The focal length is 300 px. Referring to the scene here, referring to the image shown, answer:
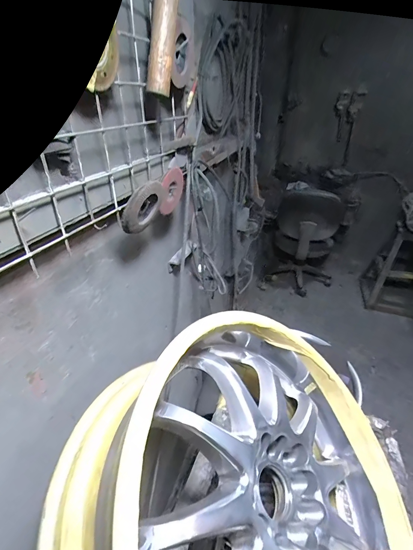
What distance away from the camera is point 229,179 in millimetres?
1148

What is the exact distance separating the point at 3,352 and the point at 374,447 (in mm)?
580

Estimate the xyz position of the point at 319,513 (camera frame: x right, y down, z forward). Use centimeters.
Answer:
(14.7, 31.1, 38.4)

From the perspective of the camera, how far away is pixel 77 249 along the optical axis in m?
0.447

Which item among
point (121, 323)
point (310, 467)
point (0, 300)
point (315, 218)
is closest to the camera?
point (0, 300)

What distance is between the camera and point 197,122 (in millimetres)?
667

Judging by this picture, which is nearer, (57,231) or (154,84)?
(57,231)

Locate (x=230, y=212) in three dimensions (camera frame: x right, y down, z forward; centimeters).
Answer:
(9.6, -25.2, 119.1)

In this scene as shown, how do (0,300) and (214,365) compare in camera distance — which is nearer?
(0,300)

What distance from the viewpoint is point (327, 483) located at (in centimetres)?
41.6

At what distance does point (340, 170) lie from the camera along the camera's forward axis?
65.99 inches

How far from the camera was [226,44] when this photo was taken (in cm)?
87.5

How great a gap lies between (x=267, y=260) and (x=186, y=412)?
172.3 centimetres

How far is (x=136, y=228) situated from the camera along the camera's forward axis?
0.483 metres

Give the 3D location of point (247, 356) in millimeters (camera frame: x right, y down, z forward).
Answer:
(72, 146, 525)

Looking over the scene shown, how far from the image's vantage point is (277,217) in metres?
1.788

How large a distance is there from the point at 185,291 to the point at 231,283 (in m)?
0.670

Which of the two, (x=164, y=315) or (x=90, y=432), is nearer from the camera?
(x=90, y=432)

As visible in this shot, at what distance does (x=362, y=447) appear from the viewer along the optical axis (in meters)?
0.499

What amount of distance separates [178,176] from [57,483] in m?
0.517

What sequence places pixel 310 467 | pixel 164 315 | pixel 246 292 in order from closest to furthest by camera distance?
pixel 310 467
pixel 164 315
pixel 246 292

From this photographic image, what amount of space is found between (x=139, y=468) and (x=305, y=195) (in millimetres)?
1585

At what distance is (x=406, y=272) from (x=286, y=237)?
715 millimetres
